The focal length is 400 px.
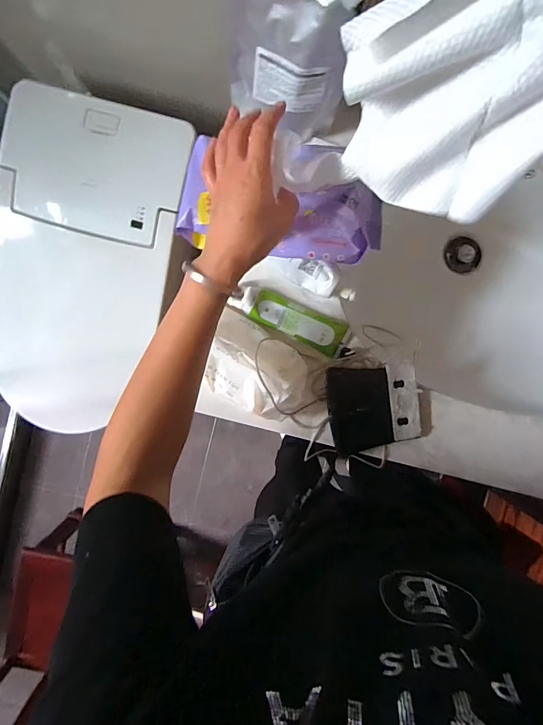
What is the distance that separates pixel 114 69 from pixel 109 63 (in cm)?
1.4

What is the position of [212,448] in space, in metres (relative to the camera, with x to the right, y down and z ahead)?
(-0.210, 0.305, 1.415)

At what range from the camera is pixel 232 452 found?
56.32 inches

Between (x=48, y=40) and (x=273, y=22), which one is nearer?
(x=273, y=22)

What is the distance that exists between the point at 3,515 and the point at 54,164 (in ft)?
3.921

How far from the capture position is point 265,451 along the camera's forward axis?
1444 mm

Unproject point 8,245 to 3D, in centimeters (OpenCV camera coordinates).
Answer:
(-58.7, -26.1, 88.1)

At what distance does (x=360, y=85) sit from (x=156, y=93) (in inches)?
37.82

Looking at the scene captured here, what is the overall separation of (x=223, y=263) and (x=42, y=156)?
71.9cm

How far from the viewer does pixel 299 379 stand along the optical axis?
0.503 m

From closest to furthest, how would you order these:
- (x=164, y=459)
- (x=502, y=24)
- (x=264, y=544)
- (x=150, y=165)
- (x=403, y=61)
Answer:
(x=502, y=24) → (x=403, y=61) → (x=164, y=459) → (x=264, y=544) → (x=150, y=165)

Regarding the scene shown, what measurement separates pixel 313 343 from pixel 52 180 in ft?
2.235

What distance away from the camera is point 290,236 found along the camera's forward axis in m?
0.467

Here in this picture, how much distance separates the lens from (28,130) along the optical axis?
793mm

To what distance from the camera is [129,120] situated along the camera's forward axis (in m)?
0.800

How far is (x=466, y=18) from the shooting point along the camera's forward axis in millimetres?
209

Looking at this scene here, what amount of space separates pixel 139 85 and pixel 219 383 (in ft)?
2.896

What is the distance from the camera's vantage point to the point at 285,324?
505 mm

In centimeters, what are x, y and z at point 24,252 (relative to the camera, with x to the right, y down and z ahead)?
(-57.4, -25.6, 91.9)

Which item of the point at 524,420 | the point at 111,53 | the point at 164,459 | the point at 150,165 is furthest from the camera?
the point at 111,53

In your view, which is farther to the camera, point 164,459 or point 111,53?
point 111,53

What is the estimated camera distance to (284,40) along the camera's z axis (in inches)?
14.72
